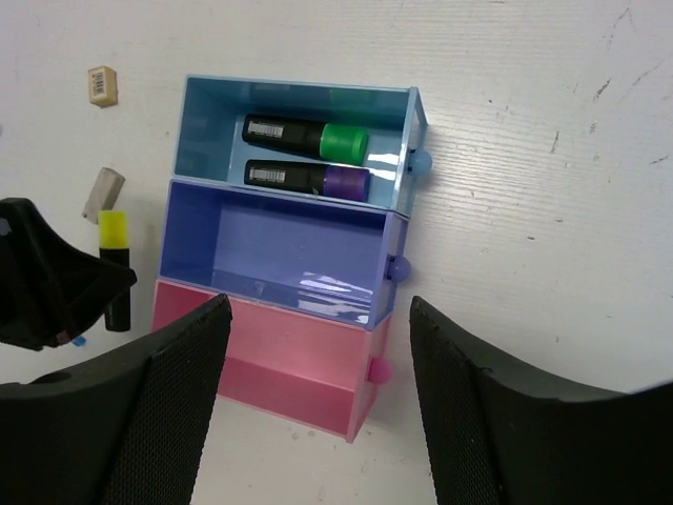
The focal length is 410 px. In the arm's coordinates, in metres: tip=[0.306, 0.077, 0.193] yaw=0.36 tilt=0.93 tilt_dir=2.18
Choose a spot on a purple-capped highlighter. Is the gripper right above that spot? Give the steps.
Purple-capped highlighter: pixel (344, 183)
Spot straight below the gripper: (380, 286)
Error right in the image ≈ -0.039 m
Error up in the image ≈ 0.073 m
Image right, in the arm's axes = (cos(yaw), sin(yaw)) = (cos(0.36), sin(0.36)) = (0.936, 0.352)
Image up, in the arm's axes = (-sin(yaw), cos(yaw)) = (-0.352, 0.936)
Move = error right × image right + error up × image up = -0.039 × (0.936, 0.352) + 0.073 × (-0.352, 0.936) = (-0.062, 0.055) m
Goal = tip + move = (0.306, 0.077) + (-0.062, 0.055) = (0.244, 0.132) m
Distance to move = √((-0.062)² + 0.055²) = 0.083 m
Lined up (within 0.02 m)? 0.083 ≥ 0.02, so no
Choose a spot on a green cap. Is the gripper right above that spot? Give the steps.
Green cap: pixel (342, 142)
Spot straight below the gripper: (380, 286)
Error right in the image ≈ -0.041 m
Error up in the image ≈ 0.105 m
Image right, in the arm's axes = (cos(yaw), sin(yaw)) = (cos(0.36), sin(0.36)) = (0.936, 0.352)
Image up, in the arm's axes = (-sin(yaw), cos(yaw)) = (-0.352, 0.936)
Move = error right × image right + error up × image up = -0.041 × (0.936, 0.352) + 0.105 × (-0.352, 0.936) = (-0.075, 0.084) m
Goal = tip + move = (0.306, 0.077) + (-0.075, 0.084) = (0.231, 0.161) m
Distance to move = √((-0.075)² + 0.084²) = 0.113 m
Lined up (within 0.02 m)? 0.113 ≥ 0.02, so no
